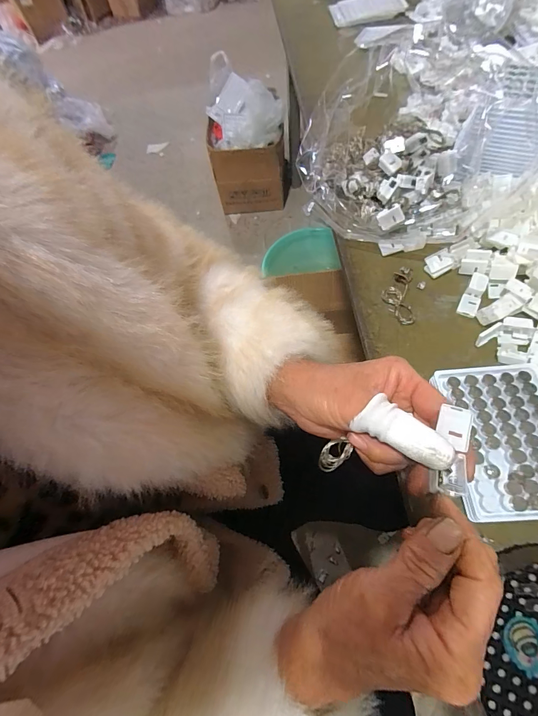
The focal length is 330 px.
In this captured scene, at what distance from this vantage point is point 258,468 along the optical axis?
0.422 meters

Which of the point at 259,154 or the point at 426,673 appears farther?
the point at 259,154

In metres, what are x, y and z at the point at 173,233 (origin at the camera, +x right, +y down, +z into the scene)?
(-0.084, -0.110, 0.291)

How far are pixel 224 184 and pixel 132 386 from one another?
1401mm

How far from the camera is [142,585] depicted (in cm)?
21.7

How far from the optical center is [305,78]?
0.797 metres

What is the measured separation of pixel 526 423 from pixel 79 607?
345mm

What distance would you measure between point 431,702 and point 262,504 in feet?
2.505

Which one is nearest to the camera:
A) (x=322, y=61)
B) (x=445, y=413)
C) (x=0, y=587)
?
(x=0, y=587)

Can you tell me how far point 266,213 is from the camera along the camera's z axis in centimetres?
146.6

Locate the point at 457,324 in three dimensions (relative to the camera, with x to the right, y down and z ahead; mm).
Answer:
(207, -37, 362)

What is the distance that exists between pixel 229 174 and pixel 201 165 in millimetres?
536

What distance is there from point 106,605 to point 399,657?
165 millimetres

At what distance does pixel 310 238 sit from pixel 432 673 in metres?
1.264

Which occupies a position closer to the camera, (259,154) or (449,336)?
(449,336)

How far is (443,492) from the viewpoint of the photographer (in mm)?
193

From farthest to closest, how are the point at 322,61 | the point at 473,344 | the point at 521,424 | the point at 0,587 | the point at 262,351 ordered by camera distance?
the point at 322,61, the point at 473,344, the point at 521,424, the point at 262,351, the point at 0,587

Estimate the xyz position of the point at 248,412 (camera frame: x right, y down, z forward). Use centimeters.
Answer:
(-1.8, 4.8, 29.2)

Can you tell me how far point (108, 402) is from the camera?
190 millimetres

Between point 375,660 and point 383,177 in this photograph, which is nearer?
point 375,660

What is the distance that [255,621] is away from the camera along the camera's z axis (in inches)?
8.48

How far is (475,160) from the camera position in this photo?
0.413 m

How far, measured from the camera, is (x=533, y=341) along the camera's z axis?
0.332 metres
